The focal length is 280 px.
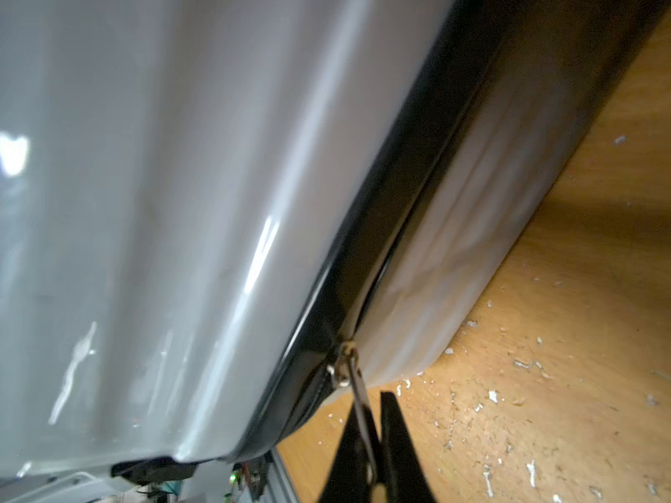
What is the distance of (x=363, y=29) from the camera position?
0.05m

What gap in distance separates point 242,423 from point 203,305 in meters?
0.04

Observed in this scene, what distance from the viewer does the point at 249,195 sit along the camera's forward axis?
0.06 meters

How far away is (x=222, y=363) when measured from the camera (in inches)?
3.02

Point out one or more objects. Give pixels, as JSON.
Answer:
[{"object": "slider", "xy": [342, 362]}]

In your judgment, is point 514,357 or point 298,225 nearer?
point 298,225

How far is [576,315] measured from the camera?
0.439 ft

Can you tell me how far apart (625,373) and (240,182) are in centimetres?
17.4

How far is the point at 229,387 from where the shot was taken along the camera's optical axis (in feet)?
0.27

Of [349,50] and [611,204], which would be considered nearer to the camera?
[349,50]

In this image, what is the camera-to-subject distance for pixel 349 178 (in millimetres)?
61

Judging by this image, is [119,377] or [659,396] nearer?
[119,377]

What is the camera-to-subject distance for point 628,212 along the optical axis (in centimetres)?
12.2

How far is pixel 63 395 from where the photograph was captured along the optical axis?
0.07m

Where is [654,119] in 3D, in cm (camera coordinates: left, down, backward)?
(-15.1, -5.8, -11.8)

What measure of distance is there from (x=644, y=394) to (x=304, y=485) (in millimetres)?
321

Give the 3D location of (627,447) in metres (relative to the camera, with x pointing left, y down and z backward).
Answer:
(-0.130, 0.082, -0.114)

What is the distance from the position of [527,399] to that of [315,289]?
0.15 m
